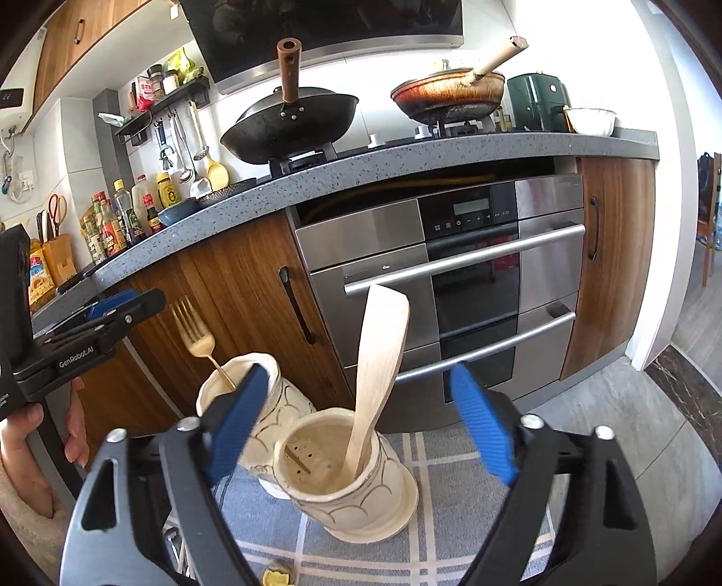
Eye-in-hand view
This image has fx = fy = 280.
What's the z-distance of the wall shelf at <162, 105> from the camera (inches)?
24.3
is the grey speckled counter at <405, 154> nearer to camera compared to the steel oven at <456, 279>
Yes
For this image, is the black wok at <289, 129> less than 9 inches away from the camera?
No
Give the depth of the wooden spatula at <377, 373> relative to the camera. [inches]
6.4
